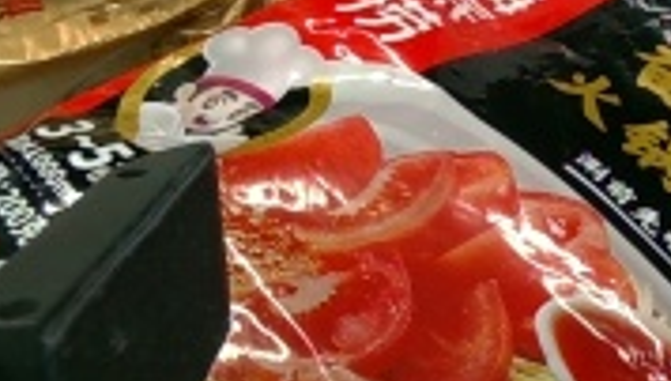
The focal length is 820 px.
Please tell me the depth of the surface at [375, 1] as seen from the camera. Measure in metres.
0.178
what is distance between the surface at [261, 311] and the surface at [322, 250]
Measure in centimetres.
1.4
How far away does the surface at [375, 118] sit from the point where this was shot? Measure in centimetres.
15.2
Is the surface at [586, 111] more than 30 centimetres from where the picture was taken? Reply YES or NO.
NO.
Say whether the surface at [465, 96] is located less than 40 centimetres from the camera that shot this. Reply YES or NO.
YES.
